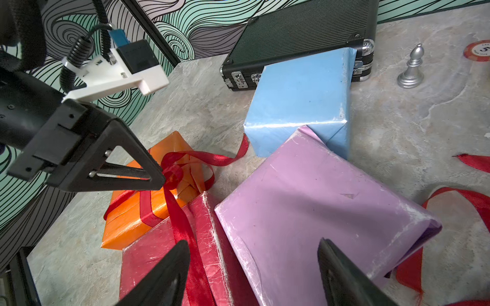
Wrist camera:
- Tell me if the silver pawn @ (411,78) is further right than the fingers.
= yep
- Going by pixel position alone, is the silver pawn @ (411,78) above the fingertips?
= yep
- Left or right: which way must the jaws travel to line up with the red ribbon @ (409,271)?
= right
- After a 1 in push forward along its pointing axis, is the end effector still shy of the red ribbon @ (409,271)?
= yep
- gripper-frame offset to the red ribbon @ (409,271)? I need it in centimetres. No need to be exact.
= right 15 / down 8 / forward 4
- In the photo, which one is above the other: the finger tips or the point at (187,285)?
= the finger tips
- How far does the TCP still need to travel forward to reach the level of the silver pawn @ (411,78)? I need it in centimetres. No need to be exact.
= 22
